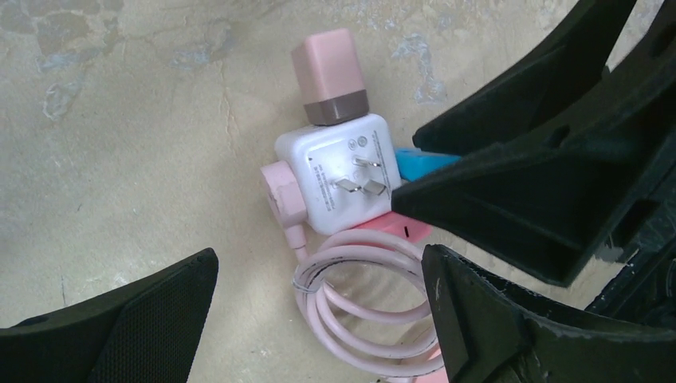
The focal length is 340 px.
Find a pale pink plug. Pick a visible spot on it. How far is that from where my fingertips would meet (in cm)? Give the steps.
Where the fingertips would meet: at (324, 250), depth: about 14.8 cm
Pale pink plug: at (329, 76), depth: about 17.3 cm
Forward = object depth - fingertip depth = 17.3 - 14.8 = 2.5 cm
Right of the fingertips: about 0.1 cm
Down from the fingertips: about -8.4 cm
Distance = sqrt(forward^2 + right^2 + down^2) = sqrt(2.5^2 + 0.1^2 + (-8.4)^2) = 8.8 cm
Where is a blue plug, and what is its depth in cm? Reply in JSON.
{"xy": [418, 163], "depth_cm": 19.0}
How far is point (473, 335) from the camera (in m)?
0.107
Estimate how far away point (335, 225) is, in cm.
18.5
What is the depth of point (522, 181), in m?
0.126
